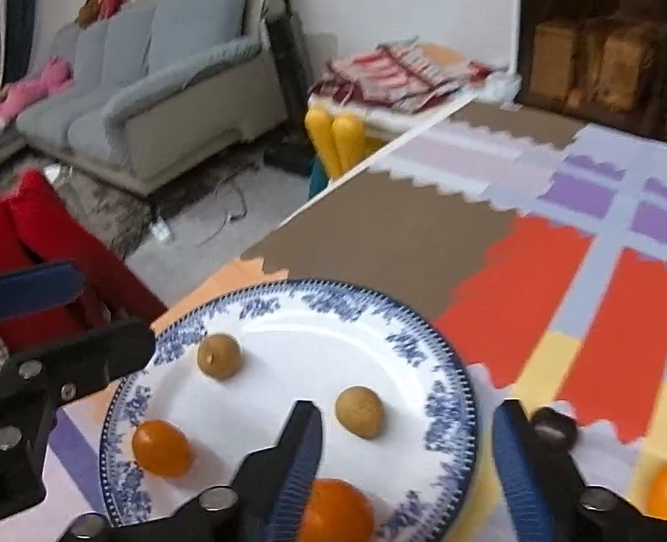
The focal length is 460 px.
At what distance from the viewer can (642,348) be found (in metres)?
0.25

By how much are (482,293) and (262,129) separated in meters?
1.98

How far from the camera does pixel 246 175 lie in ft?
6.83

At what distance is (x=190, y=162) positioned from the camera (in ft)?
6.19

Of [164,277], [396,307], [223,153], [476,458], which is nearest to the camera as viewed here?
[476,458]

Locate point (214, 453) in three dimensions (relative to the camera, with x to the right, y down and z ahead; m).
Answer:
(-0.070, 0.101, 0.238)

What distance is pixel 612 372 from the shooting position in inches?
9.40

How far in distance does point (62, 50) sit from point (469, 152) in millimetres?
3994

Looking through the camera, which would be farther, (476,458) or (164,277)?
(164,277)

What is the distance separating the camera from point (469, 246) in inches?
13.79

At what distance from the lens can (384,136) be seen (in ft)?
3.98

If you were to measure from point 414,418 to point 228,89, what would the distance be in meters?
1.88

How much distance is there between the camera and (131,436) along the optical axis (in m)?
0.24

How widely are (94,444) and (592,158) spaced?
537 millimetres

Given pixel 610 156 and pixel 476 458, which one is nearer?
pixel 476 458

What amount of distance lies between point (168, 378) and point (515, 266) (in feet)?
0.85

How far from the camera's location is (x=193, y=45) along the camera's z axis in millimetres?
1988

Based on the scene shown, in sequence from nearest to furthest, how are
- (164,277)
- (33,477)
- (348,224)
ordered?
1. (33,477)
2. (348,224)
3. (164,277)

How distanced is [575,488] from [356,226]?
0.33m

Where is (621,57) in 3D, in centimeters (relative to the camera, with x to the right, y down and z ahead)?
(74.4, -59.2, 95.8)

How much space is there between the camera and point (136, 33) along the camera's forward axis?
2.33 metres

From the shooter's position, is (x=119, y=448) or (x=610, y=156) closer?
(x=119, y=448)

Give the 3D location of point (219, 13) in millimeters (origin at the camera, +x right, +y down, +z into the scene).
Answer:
(-567, -1185, 1849)
